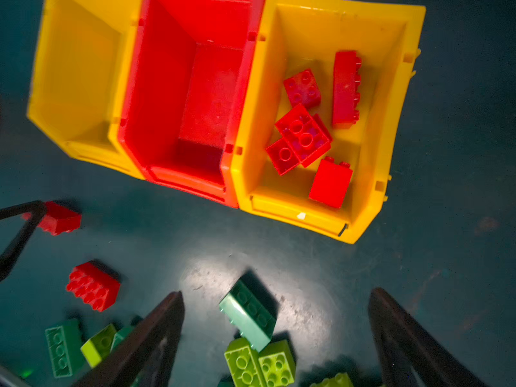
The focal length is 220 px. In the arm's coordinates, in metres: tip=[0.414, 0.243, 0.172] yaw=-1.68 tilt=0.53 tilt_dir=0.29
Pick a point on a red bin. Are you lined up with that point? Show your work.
Red bin: pixel (195, 36)
Spot straight below the gripper: (301, 238)
Offset right in the image ≈ -0.119 m
Offset up in the image ≈ 0.215 m
Image right, in the arm's axes = (cos(yaw), sin(yaw)) = (cos(-1.68), sin(-1.68)) = (-0.109, -0.994)
Image up, in the arm's axes = (-sin(yaw), cos(yaw)) = (0.994, -0.109)
Move = offset right × image right + offset up × image up = -0.119 × (-0.109, -0.994) + 0.215 × (0.994, -0.109) = (0.227, 0.095) m
New position = tip + move = (0.414, 0.243) + (0.227, 0.095) = (0.641, 0.338) m
Distance to move = √(0.227² + 0.095²) = 0.246 m
Lined up (within 0.02 m)? 0.246 ≥ 0.02, so no
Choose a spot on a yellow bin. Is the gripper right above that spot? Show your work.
Yellow bin: pixel (307, 30)
Spot straight below the gripper: (301, 238)
Offset right in the image ≈ 0.009 m
Offset up in the image ≈ 0.183 m
Image right, in the arm's axes = (cos(yaw), sin(yaw)) = (cos(-1.68), sin(-1.68)) = (-0.109, -0.994)
Image up, in the arm's axes = (-sin(yaw), cos(yaw)) = (0.994, -0.109)
Move = offset right × image right + offset up × image up = 0.009 × (-0.109, -0.994) + 0.183 × (0.994, -0.109) = (0.181, -0.029) m
New position = tip + move = (0.414, 0.243) + (0.181, -0.029) = (0.595, 0.214) m
Distance to move = √(0.181² + (-0.029)²) = 0.183 m
Lined up (within 0.02 m)? 0.183 ≥ 0.02, so no
